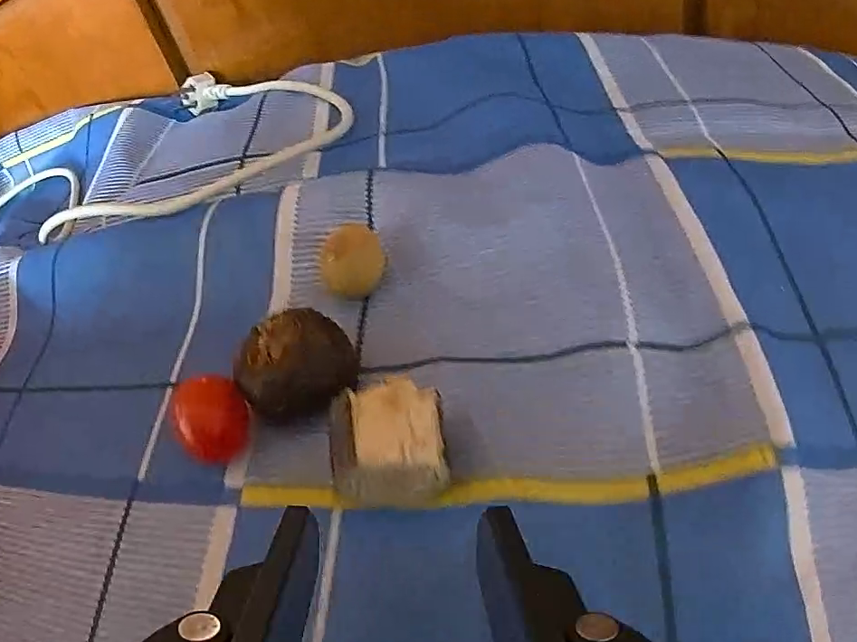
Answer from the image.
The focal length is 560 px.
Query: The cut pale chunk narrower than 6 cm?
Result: Yep
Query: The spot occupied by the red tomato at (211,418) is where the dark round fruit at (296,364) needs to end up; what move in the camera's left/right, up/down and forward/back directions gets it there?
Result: 2.7 cm to the left; 1.7 cm down; 0.3 cm back
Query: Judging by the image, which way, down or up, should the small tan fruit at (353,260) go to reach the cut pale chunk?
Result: Down
